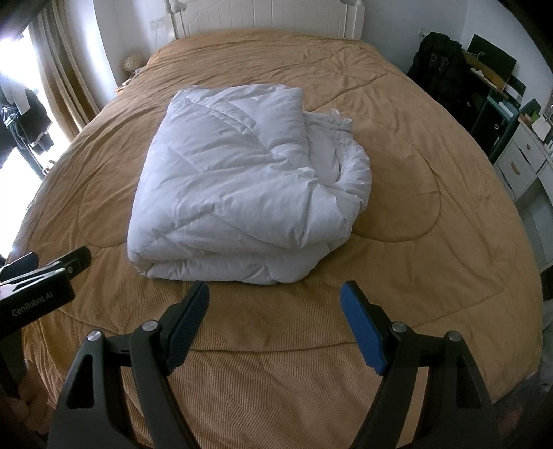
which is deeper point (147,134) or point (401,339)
point (147,134)

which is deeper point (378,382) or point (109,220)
point (109,220)

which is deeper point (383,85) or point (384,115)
point (383,85)

